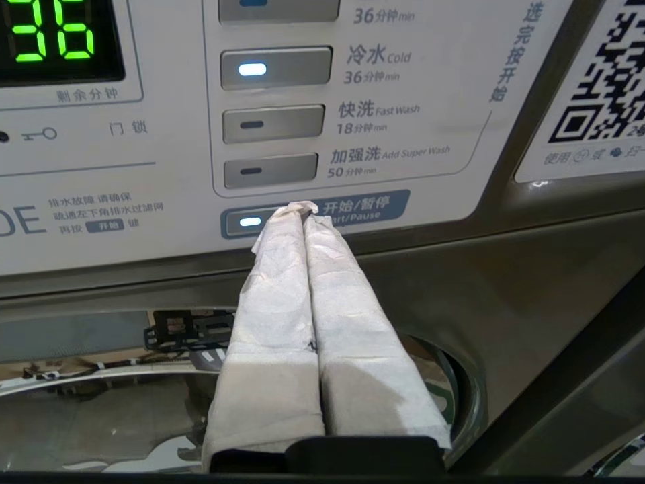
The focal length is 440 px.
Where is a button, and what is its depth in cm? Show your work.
Location: (265, 68)
Opposite edges: (221, 70), (330, 65)
Span in pixels = sqrt((330 - 221)**2 + (70 - 65)**2) = 109 px
Real span ~ 2.5 cm
Distance from the camera = focal length * real span / span in pixels = 440 * 2.5 / 109 = 10.1 cm
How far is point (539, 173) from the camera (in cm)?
16.1
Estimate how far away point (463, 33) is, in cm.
10.6
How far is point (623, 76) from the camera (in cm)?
13.9
